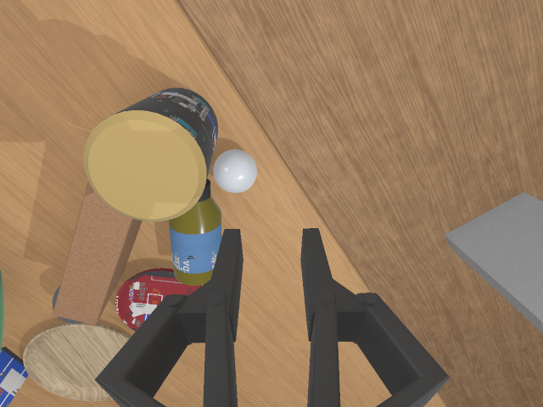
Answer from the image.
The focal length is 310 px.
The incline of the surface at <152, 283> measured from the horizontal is 0°.
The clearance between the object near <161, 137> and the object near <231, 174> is 0.7 cm.
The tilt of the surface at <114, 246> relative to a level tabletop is 0°.
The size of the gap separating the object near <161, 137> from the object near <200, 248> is 1.2 cm.
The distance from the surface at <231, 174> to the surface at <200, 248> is 7.6 cm.
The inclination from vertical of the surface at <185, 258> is 71°.
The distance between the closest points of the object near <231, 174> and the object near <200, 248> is 0.5 cm.
